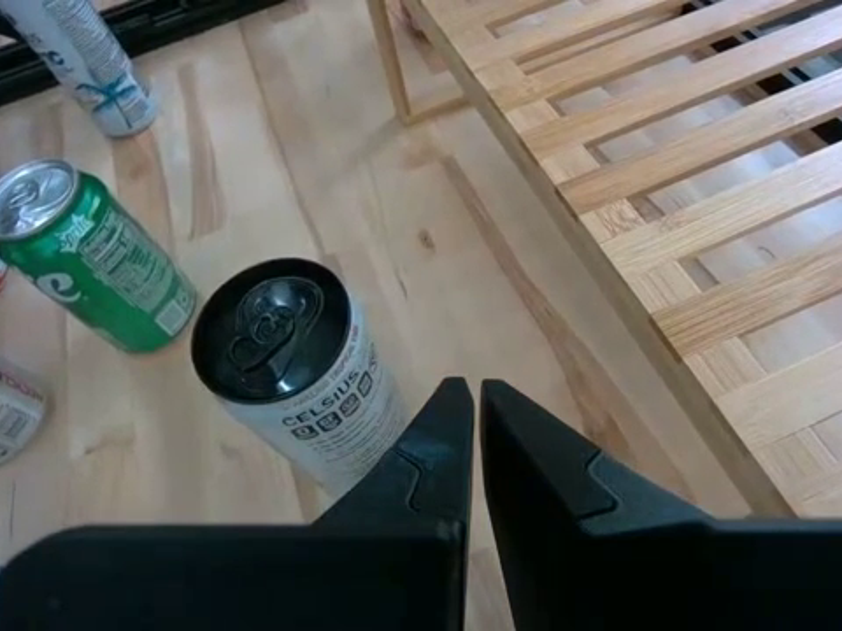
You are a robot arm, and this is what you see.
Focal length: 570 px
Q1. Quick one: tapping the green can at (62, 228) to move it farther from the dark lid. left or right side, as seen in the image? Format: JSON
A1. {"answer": "right"}

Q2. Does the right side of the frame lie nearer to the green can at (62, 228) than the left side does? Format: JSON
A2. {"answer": "no"}

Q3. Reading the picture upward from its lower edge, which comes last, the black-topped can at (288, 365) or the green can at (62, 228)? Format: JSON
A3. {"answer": "the green can"}

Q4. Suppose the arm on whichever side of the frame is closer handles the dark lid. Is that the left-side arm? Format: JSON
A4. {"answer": "yes"}

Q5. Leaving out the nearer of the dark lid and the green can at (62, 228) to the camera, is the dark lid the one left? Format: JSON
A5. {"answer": "no"}

